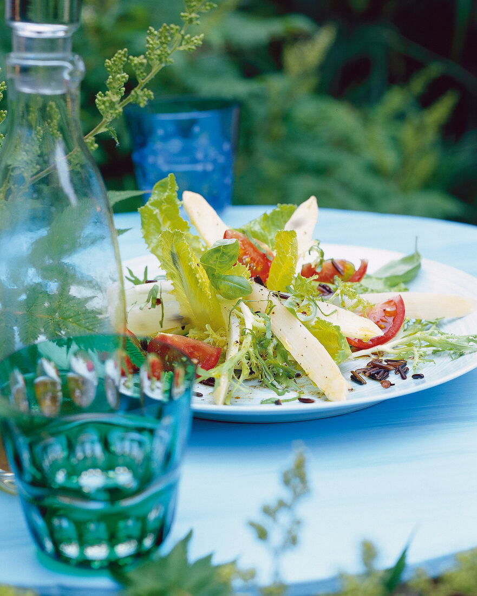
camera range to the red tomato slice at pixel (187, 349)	26 inches
